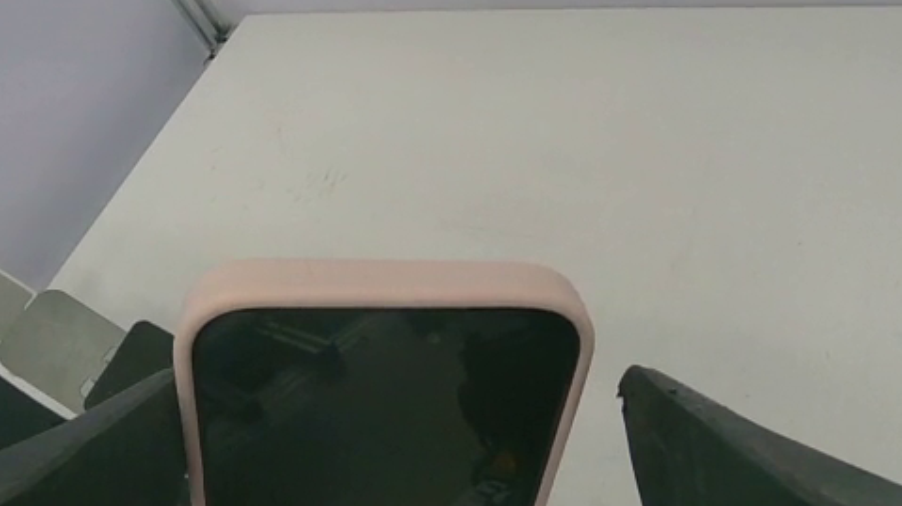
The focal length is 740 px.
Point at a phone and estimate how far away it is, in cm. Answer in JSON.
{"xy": [379, 407], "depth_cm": 13.9}
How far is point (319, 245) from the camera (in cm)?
63.3
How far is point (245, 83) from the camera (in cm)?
81.7
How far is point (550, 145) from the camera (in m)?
0.599
